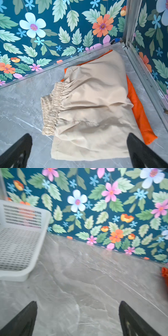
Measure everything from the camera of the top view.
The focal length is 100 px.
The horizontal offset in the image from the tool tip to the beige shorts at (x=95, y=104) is six centimetres right.
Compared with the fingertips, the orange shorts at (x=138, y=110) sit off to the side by eighteen centimetres right.
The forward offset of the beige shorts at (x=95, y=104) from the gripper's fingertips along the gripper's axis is eighteen centimetres.
